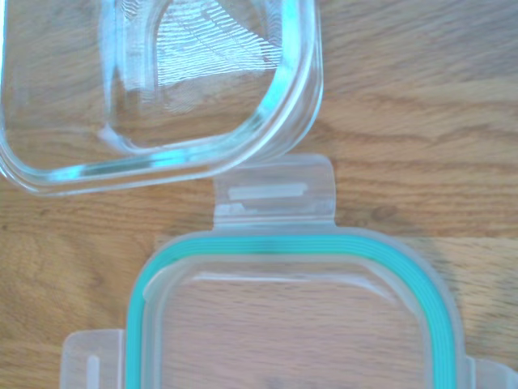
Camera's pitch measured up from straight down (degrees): 27
